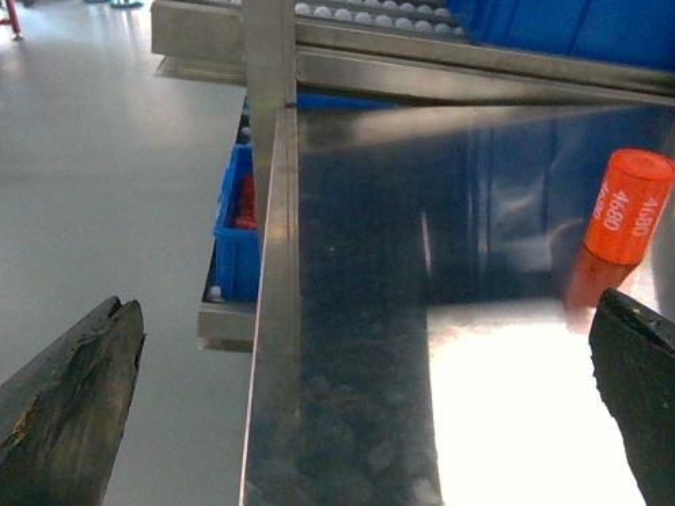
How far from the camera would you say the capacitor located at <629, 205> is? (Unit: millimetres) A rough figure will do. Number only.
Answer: 414
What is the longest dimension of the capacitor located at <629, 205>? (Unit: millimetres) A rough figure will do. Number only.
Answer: 93
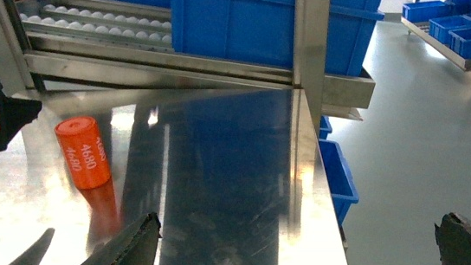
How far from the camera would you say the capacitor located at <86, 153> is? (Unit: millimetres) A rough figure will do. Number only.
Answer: 424
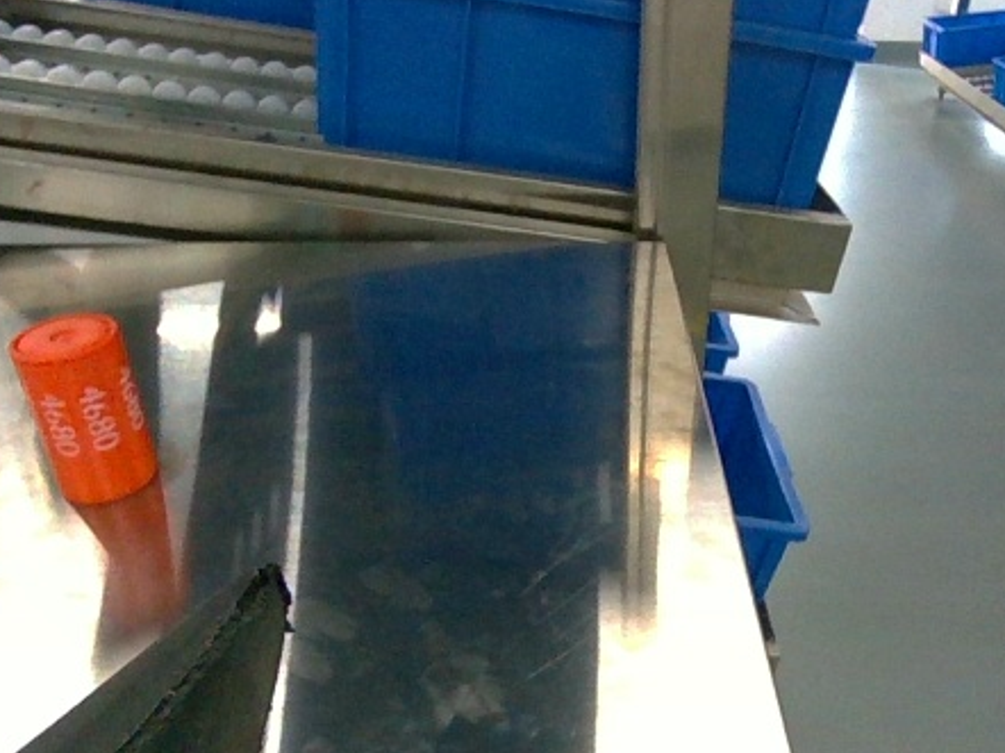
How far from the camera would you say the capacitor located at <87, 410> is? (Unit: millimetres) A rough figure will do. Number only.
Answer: 421
